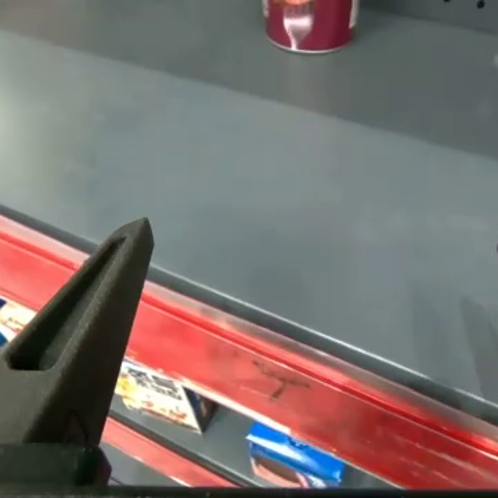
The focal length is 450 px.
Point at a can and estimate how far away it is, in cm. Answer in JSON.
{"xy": [309, 25], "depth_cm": 36.0}
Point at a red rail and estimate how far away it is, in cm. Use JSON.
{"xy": [411, 440], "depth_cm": 18.4}
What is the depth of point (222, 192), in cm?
25.8
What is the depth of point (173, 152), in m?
0.282
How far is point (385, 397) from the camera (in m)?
0.186
